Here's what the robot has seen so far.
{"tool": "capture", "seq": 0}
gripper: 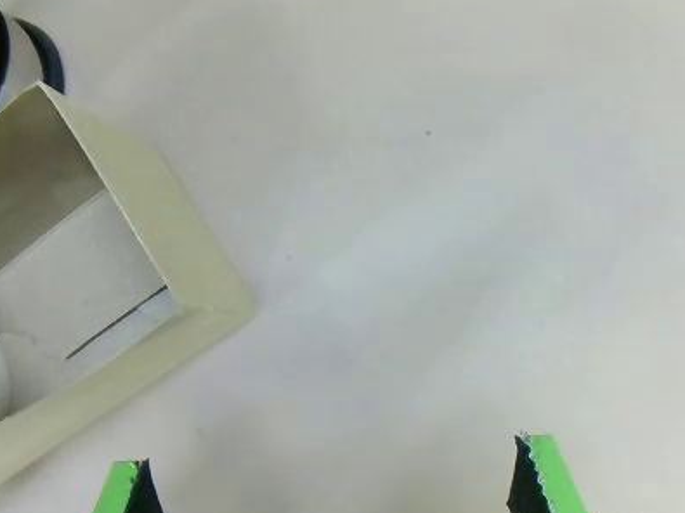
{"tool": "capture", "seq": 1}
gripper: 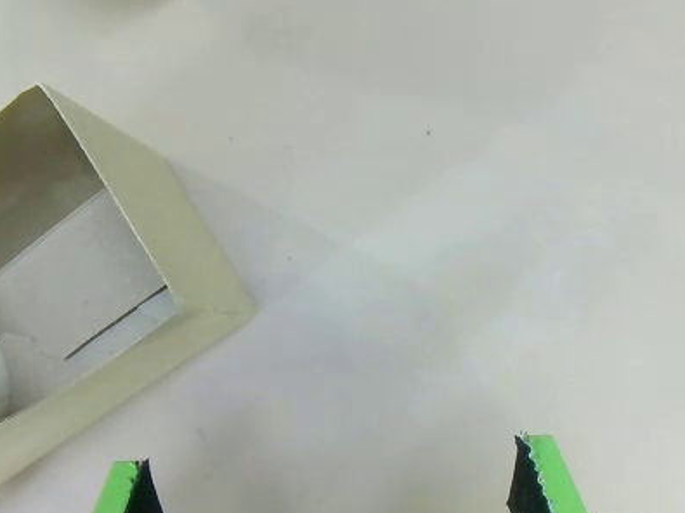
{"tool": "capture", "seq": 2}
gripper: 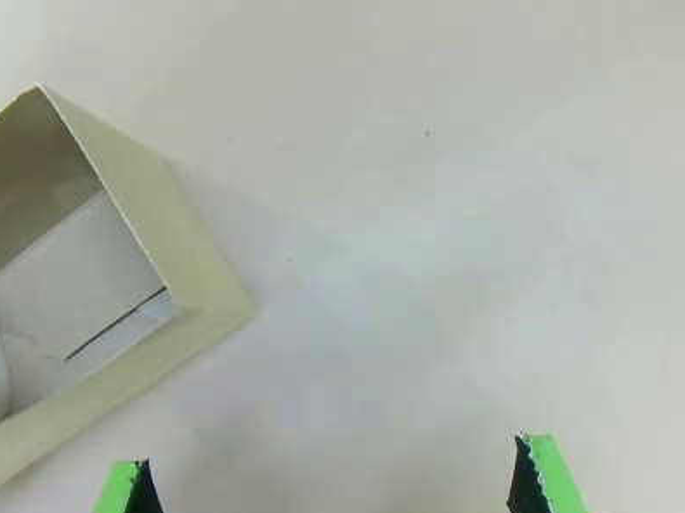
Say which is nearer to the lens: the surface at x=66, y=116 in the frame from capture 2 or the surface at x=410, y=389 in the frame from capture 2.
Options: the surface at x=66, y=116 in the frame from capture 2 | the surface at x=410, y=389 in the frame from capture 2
the surface at x=66, y=116 in the frame from capture 2

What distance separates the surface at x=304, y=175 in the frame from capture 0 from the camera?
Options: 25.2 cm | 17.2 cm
25.2 cm

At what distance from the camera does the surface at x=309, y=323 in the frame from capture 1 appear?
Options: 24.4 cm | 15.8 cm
24.4 cm

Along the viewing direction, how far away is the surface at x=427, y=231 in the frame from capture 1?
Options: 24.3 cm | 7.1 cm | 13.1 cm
24.3 cm

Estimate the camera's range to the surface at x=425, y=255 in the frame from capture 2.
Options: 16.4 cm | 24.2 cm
24.2 cm

